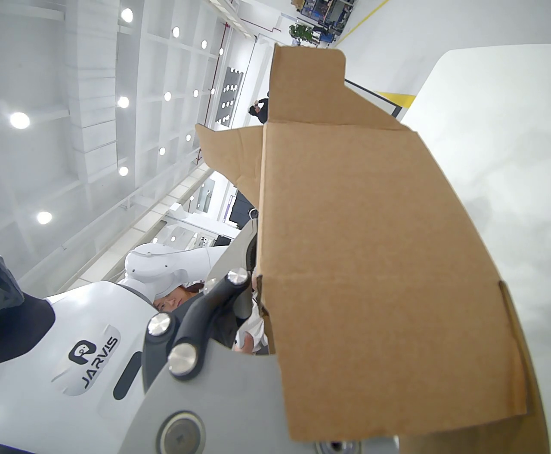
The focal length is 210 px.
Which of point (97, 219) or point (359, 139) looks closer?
point (359, 139)

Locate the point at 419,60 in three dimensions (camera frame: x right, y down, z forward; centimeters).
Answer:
(118.7, -120.8, 146.2)

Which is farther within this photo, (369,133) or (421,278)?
(369,133)

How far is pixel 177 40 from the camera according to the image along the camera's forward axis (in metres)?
4.900

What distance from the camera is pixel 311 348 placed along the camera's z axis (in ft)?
0.168

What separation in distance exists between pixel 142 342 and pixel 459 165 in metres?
0.608

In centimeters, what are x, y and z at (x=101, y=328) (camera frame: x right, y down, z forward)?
(-26.5, 18.0, 30.8)

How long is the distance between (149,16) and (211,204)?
14.743 feet

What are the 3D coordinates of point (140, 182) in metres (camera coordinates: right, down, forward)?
(-3.529, -0.943, 5.616)

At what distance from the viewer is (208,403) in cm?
4.7

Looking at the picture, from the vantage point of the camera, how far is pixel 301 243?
0.220 ft

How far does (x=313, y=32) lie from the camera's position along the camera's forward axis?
4.574 metres

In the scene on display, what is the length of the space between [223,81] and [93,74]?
389.1 centimetres

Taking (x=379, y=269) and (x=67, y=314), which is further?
(x=67, y=314)

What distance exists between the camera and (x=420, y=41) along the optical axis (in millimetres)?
1508

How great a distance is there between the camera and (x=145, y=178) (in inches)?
225.32

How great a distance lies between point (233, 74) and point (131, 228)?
18.514 feet

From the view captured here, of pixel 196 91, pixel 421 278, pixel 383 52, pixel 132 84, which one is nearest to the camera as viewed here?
pixel 421 278

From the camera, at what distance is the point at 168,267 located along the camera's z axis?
1.634 ft

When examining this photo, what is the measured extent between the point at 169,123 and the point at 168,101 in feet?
1.954

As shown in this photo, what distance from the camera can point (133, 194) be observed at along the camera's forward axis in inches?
213.96

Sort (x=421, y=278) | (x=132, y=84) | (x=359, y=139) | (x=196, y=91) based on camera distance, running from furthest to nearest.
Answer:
(x=196, y=91) > (x=132, y=84) > (x=359, y=139) > (x=421, y=278)

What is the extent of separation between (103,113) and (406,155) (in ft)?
18.687
